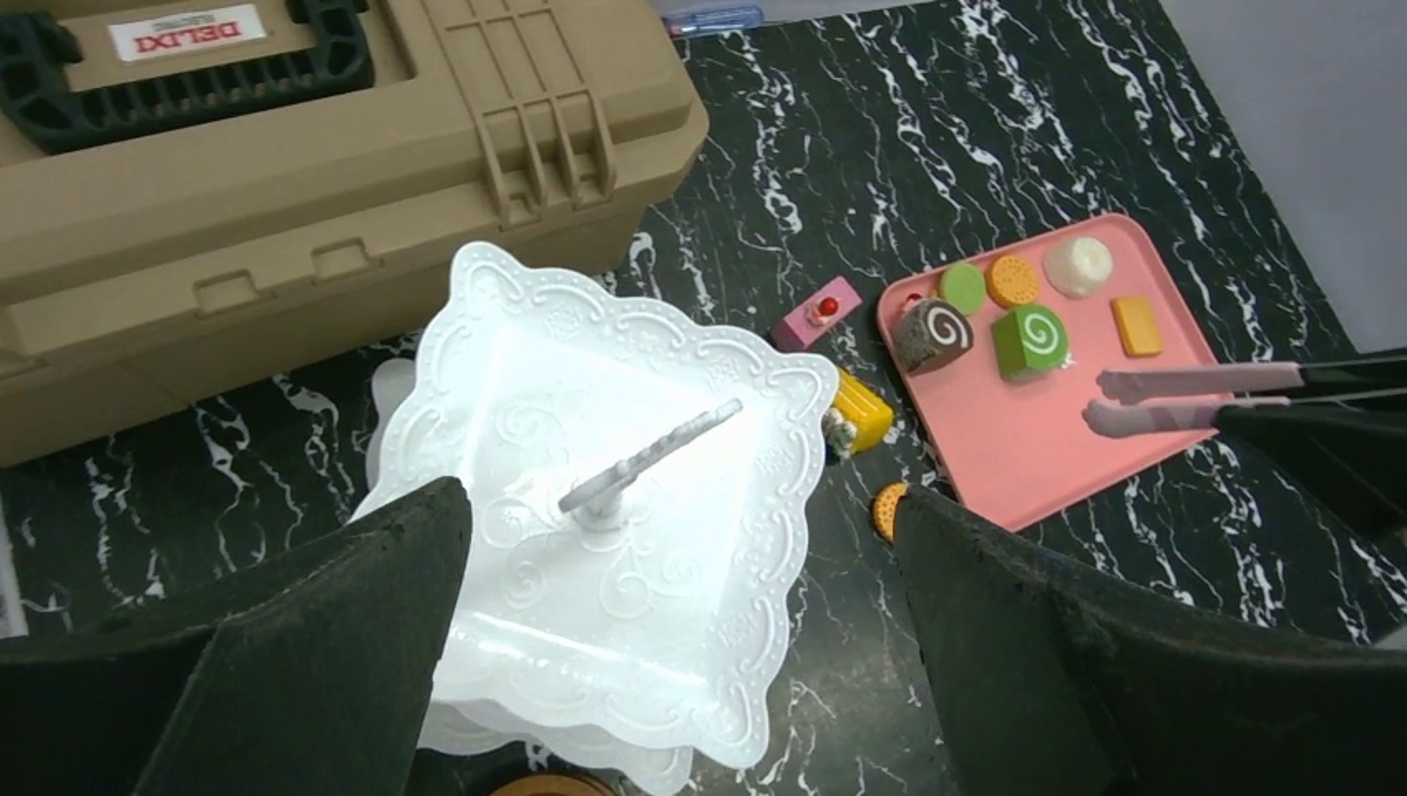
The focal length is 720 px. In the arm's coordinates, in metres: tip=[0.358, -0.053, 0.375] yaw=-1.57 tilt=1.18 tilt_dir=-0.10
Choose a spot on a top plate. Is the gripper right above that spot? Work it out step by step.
Top plate: pixel (618, 626)
Going straight down, the gripper lands at: (609, 540)
Offset right in the picture ≈ 0.004 m
Offset up in the picture ≈ -0.028 m
Picture right, in the arm's axes = (cos(yaw), sin(yaw)) = (cos(-1.57), sin(-1.57)) = (0.001, -1.000)
Picture up, in the arm's axes = (-sin(yaw), cos(yaw)) = (1.000, 0.001)
Move = offset right × picture right + offset up × picture up = 0.004 × (0.001, -1.000) + (-0.028) × (1.000, 0.001) = (-0.028, -0.004) m
Target = tip + move = (0.358, -0.053) + (-0.028, -0.004) = (0.330, -0.057) m
Distance to move = √((-0.028)² + (-0.004)²) = 0.028 m
Lined up (within 0.02 m)? 0.028 ≥ 0.02, so no
